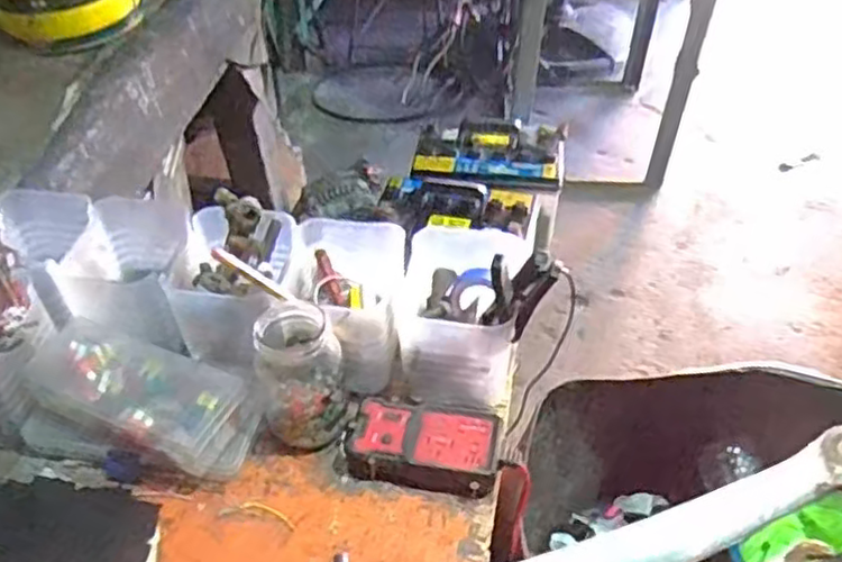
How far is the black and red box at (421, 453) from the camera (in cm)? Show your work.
Edge pixels: (345, 437), (497, 460)
Actual size parallel to the image plane ≈ 11.2 cm
Size in the image = √((497 - 345)² + (460 - 437)²) = 154 px
Focal length ≈ 760 px
Distance from the camera = focal length × actual size / size in the image = 760 × 11.2 / 154 = 55.3 cm
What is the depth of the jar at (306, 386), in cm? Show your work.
Edge pixels: (289, 301), (311, 451)
Actual size parallel to the image plane ≈ 11.1 cm
Size in the image = √((311 - 289)² + (451 - 301)²) = 152 px
Distance from the camera = focal length × actual size / size in the image = 760 × 11.1 / 152 = 55.5 cm
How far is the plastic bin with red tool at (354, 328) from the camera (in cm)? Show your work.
Edge pixels: (357, 222), (357, 395)
Actual size parallel to the image plane ≈ 13.8 cm
Size in the image = 395 - 222 = 173 px
Distance from the camera = focal length × actual size / size in the image = 760 × 13.8 / 173 = 60.6 cm
